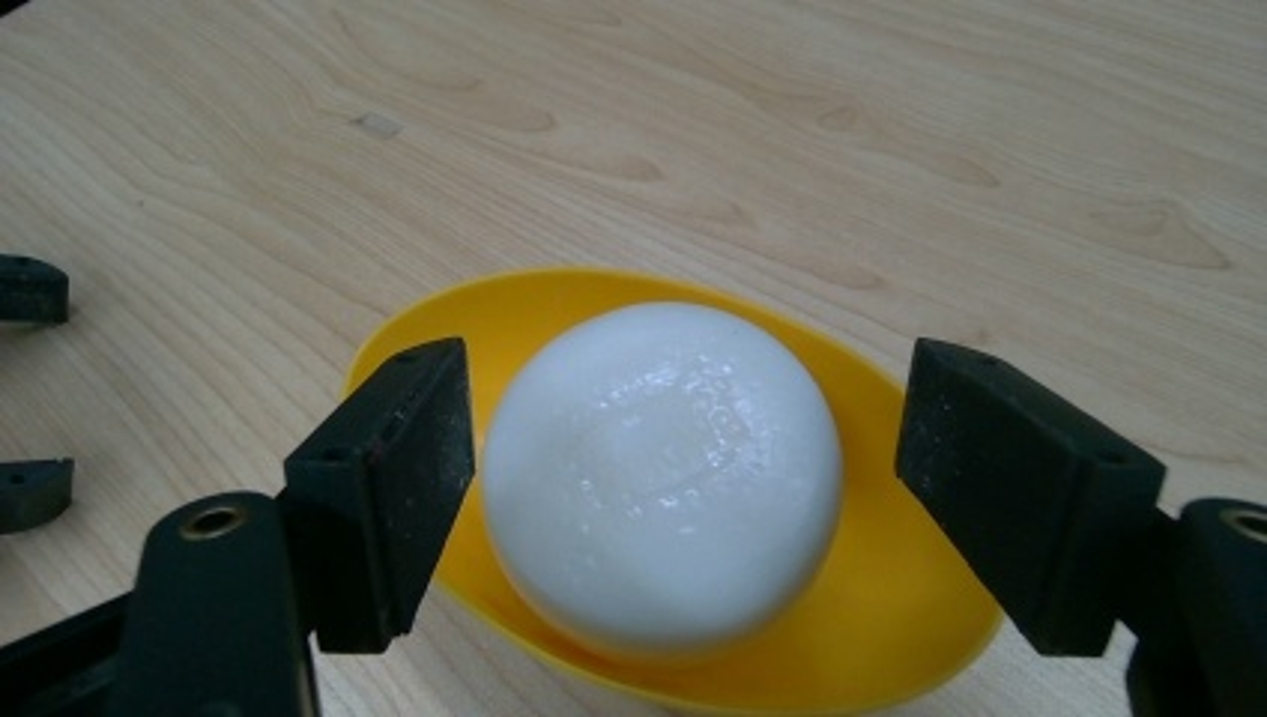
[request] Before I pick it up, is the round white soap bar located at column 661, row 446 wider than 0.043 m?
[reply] Yes
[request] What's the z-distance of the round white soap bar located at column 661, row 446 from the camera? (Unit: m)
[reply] 0.111 m
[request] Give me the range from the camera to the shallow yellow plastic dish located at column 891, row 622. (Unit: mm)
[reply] 112 mm
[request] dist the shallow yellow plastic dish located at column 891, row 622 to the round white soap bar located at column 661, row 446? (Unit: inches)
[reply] 2.0 in
